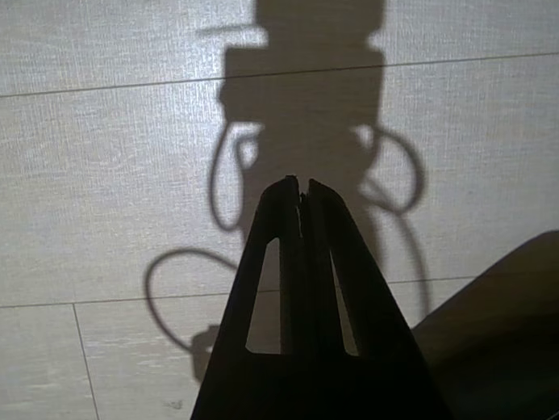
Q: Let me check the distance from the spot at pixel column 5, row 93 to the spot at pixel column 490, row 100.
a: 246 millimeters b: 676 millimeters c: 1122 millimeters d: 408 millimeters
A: d
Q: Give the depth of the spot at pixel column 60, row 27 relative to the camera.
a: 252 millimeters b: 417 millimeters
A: b
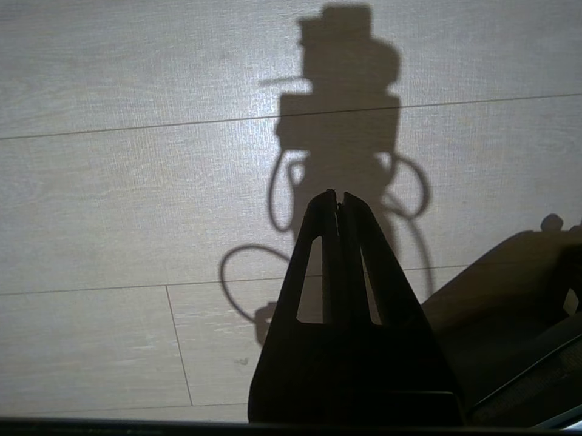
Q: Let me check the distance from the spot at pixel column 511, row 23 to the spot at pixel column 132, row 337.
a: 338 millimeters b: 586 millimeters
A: b
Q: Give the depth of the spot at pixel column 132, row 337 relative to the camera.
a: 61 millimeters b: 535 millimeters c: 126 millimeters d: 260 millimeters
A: b
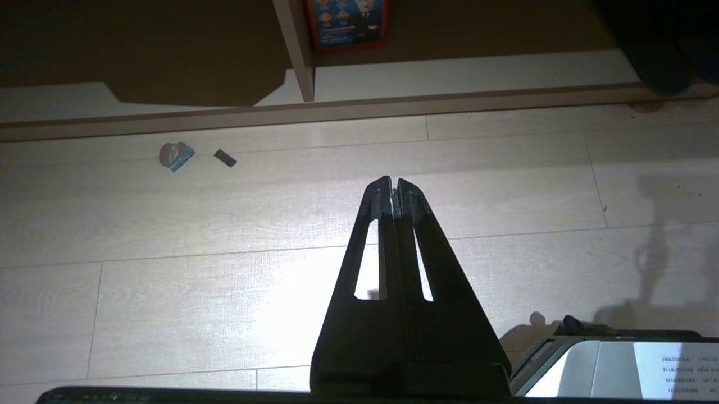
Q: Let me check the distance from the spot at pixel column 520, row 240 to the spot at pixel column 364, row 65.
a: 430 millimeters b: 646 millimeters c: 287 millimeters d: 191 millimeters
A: a
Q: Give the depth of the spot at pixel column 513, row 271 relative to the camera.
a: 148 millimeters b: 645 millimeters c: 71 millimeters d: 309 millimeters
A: b
